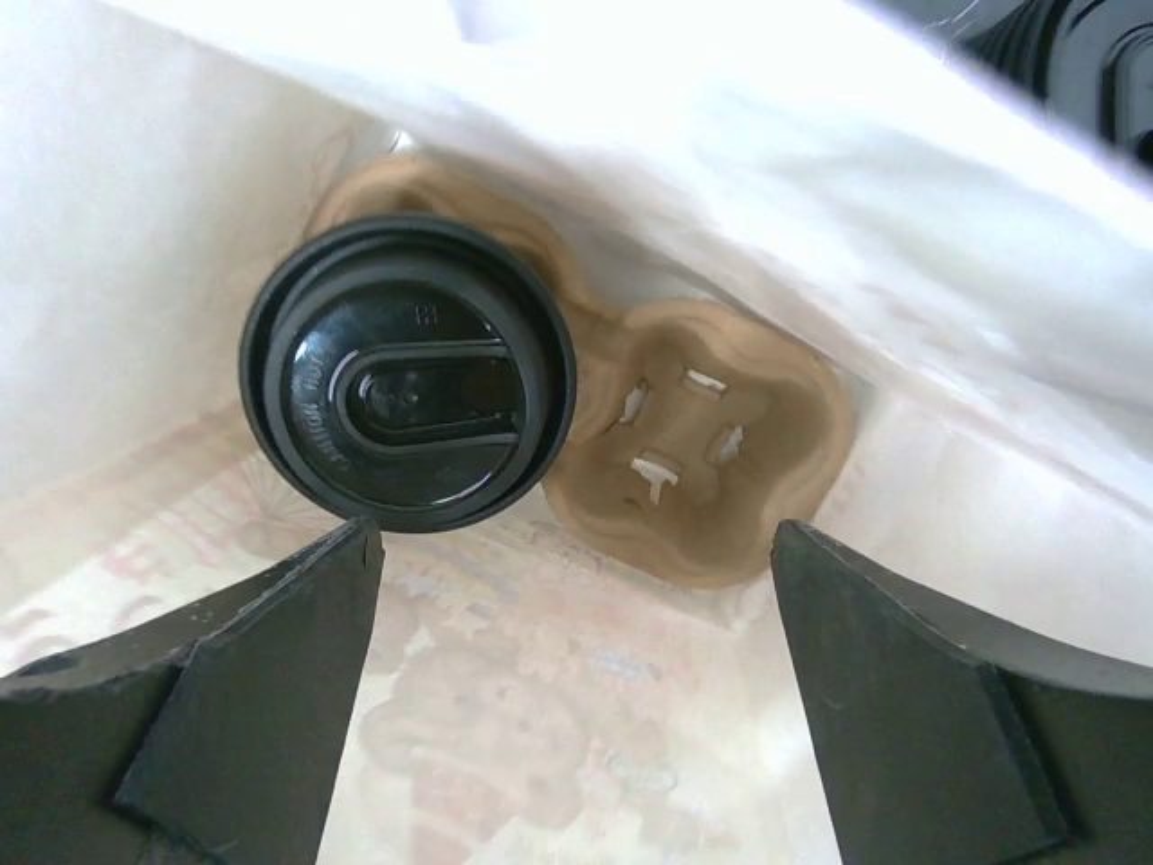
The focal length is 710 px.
**Verify: width of the round black lid at pixel (409, 364) > 2 in? (yes/no)**
Yes.

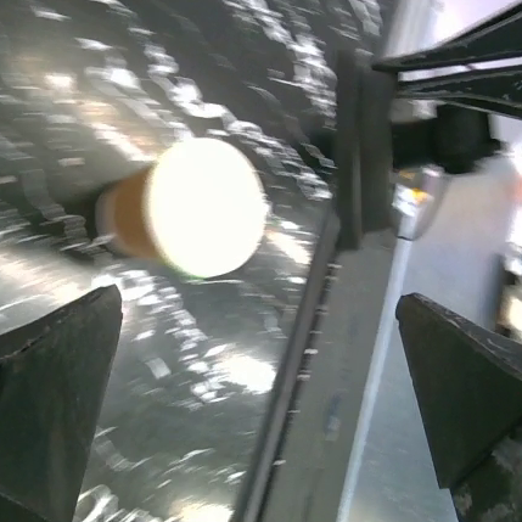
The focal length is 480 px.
**Verify: width of the cup at pixel (189, 212) > 8.5 in? (yes/no)**
No.

